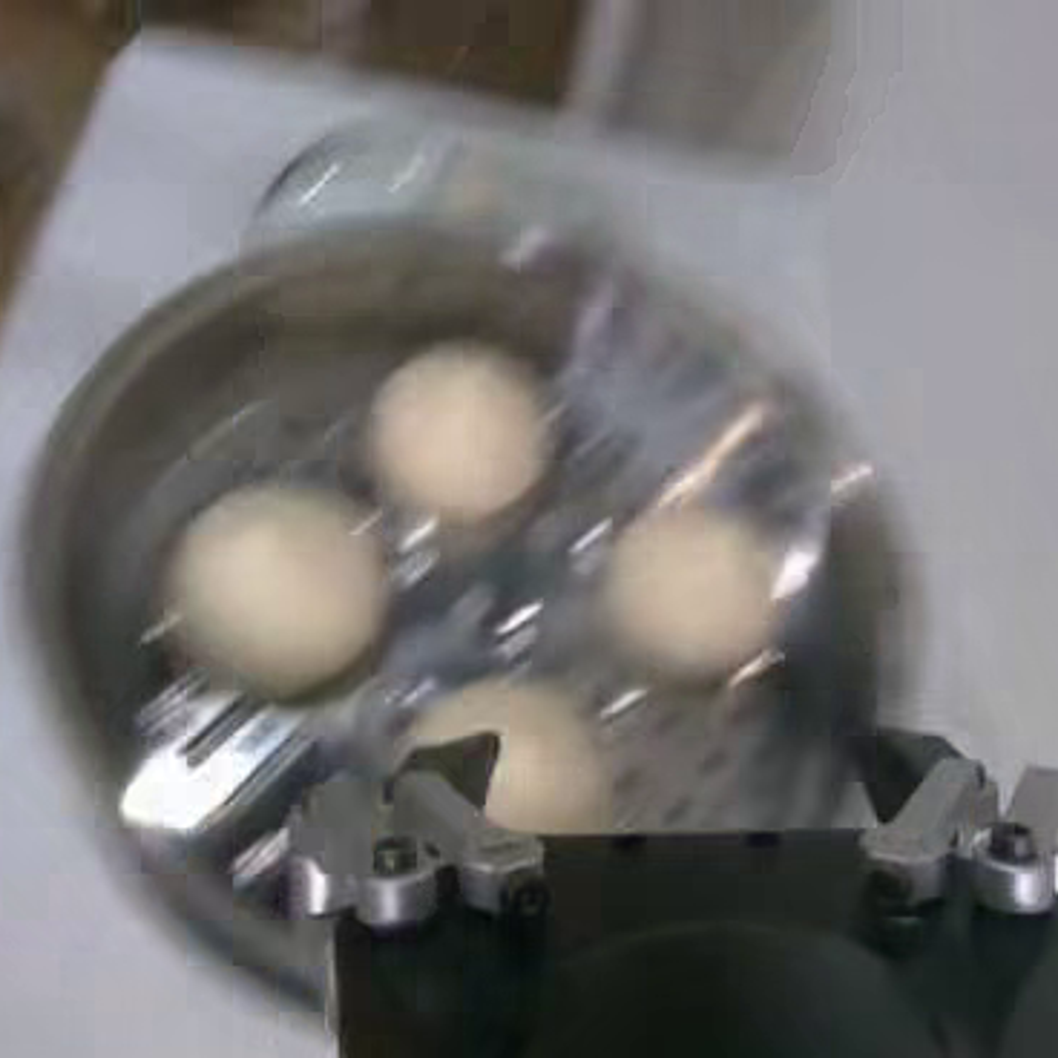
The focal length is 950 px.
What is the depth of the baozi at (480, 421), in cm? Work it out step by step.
Actual span ≈ 7.0 cm
Opposite edges: (378, 473), (538, 393)
Span in the image = sqrt((538 - 378)^2 + (473 - 393)^2) = 179 px
Distance from the camera = focal length * actual span / span in the image = 950 * 7.0 / 179 = 37.2 cm
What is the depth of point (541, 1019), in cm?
12.0
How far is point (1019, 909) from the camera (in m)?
0.149
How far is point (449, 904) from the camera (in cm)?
15.1
